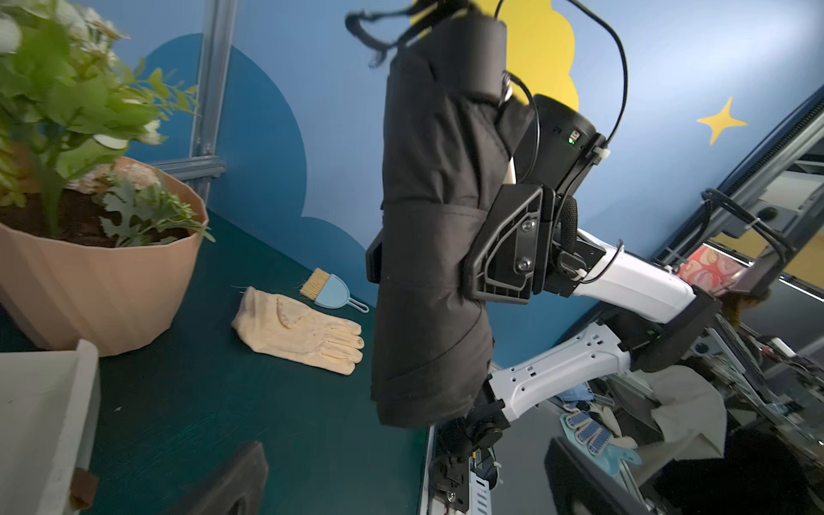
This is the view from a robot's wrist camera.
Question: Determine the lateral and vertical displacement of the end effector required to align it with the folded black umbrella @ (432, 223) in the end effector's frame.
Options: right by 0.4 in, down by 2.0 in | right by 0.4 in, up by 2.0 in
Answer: right by 0.4 in, up by 2.0 in

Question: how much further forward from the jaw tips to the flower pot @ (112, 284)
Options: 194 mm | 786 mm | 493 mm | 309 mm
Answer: 194 mm

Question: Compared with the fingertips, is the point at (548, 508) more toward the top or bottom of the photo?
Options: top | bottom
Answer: bottom

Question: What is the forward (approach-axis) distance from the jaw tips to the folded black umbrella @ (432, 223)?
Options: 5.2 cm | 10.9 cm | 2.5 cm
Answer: 5.2 cm

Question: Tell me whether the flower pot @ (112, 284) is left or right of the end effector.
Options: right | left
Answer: left

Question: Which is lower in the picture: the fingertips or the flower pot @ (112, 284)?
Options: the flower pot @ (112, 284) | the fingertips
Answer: the fingertips

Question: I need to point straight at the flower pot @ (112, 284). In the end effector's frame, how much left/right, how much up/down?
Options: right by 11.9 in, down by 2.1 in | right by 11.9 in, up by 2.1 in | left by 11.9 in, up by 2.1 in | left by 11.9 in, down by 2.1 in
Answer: left by 11.9 in, down by 2.1 in

